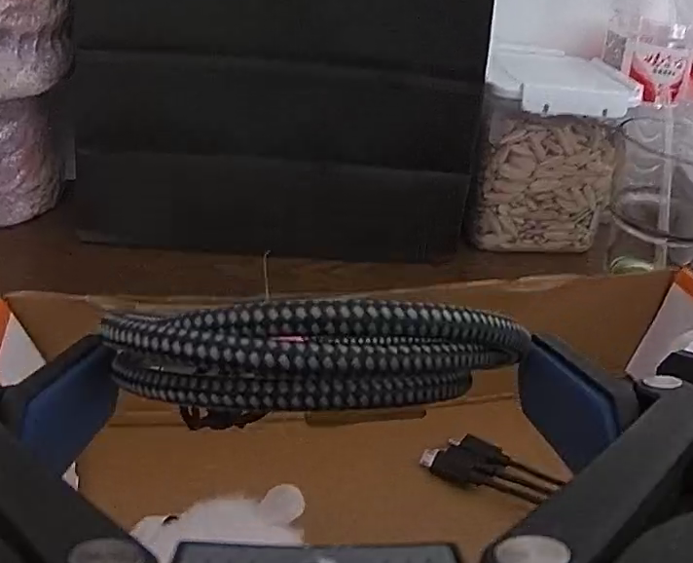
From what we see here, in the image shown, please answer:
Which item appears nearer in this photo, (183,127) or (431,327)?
(431,327)

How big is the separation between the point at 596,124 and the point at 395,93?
139 millimetres

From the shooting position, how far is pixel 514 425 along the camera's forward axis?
347mm

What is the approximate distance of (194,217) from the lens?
46.2 cm

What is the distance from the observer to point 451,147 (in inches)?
17.67

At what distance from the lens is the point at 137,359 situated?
129 millimetres

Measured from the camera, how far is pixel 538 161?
18.40 inches

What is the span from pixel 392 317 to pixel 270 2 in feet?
1.06

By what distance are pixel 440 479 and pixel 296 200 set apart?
217 mm

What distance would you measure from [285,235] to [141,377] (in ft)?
1.14

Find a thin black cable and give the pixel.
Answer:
[483,465]

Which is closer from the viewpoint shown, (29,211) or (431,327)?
(431,327)

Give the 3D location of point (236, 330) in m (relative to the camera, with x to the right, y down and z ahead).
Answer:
(-0.019, 0.009, 0.128)

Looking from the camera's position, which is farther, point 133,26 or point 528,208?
point 528,208

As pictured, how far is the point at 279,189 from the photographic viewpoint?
457mm

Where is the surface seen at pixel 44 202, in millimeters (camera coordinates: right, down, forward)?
(-214, -51, 482)

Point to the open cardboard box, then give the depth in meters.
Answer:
(327,448), 0.323 meters

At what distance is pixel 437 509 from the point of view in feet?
0.98

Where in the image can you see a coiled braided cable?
(318, 348)

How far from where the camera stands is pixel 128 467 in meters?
0.30
